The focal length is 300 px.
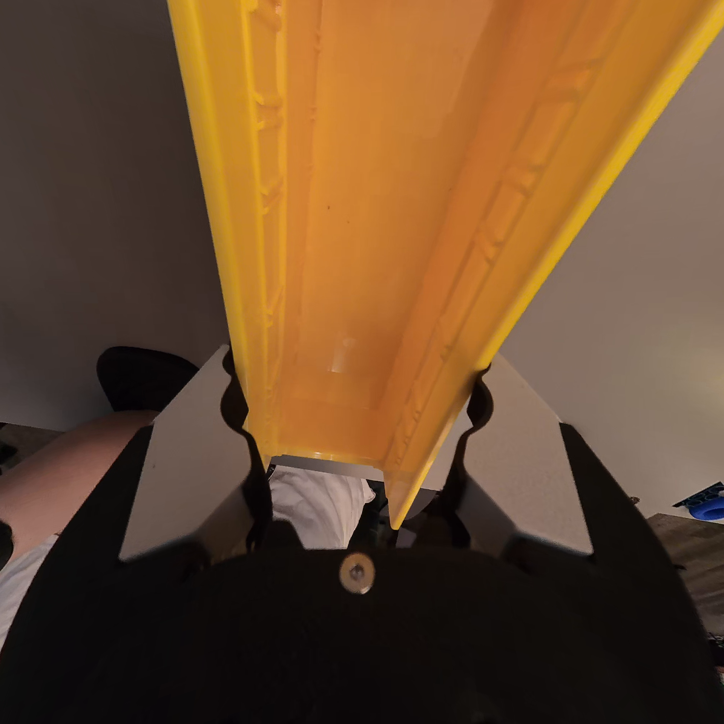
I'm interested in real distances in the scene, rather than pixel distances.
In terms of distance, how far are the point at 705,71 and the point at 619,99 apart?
222 millimetres

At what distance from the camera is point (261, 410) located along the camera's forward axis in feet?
0.521

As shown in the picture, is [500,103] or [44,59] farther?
[44,59]

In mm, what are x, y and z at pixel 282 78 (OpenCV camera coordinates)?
(-28, -98, 105)

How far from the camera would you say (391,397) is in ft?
0.769

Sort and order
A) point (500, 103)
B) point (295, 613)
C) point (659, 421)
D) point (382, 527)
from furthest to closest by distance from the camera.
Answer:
point (382, 527), point (659, 421), point (500, 103), point (295, 613)

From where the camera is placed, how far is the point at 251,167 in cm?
9.5

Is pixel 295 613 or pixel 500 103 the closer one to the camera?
pixel 295 613

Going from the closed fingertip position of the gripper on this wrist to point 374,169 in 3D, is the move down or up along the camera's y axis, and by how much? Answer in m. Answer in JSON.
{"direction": "up", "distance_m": 0.093}

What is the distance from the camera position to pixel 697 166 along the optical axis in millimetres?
215

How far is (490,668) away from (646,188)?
317 millimetres

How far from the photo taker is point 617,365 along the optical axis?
33.4cm

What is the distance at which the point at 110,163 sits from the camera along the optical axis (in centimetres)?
23.1

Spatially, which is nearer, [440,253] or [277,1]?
[277,1]

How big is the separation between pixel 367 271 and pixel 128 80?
7.90 inches

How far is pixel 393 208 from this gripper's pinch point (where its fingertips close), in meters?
0.084

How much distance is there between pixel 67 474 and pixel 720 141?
57.7cm

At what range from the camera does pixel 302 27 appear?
11.6cm

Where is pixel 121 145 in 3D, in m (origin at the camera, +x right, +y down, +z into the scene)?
(-0.177, -0.159, 0.223)

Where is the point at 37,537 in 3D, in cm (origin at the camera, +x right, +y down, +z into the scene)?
(-26.4, 14.2, 24.7)

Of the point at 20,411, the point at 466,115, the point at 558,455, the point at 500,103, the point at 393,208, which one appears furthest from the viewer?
the point at 20,411

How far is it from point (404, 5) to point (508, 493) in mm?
194

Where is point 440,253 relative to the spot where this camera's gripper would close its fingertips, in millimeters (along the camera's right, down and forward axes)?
(46, -48, 20)

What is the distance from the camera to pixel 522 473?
0.071m

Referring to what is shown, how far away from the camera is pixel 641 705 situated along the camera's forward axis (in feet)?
0.126

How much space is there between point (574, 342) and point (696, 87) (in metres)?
0.197

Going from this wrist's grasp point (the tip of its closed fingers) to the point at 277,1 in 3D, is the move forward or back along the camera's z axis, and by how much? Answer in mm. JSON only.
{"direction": "back", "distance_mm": 61}
